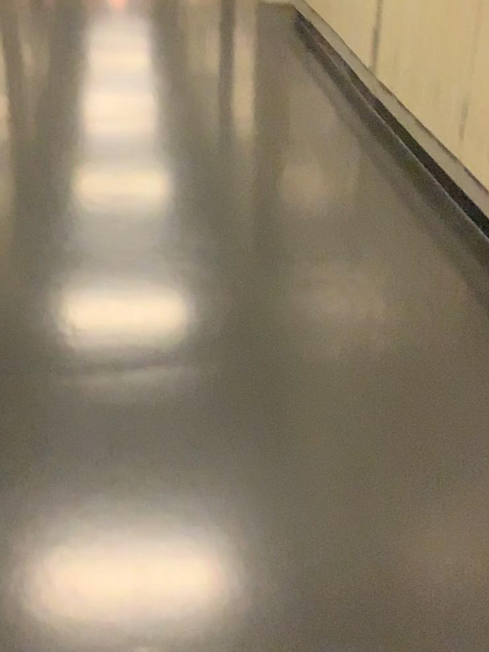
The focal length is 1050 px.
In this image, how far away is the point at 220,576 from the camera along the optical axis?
6.56ft

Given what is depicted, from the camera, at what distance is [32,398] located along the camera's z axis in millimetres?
2554

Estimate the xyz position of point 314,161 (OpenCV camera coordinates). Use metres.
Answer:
(0.28, -0.68, 4.32)

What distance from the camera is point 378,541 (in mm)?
2118

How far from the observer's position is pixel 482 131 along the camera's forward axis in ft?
11.3

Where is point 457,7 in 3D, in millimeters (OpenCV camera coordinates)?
(728, -1091, 3631)

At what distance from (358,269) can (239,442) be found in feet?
3.55

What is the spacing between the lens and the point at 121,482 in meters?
2.25

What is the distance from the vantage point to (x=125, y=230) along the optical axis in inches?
140

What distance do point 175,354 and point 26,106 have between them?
247 cm

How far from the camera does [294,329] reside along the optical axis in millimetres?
2942

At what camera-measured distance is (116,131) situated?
454 centimetres

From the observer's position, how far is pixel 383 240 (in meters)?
3.56

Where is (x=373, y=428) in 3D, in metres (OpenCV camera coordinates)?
(0.30, 0.24, 2.50)
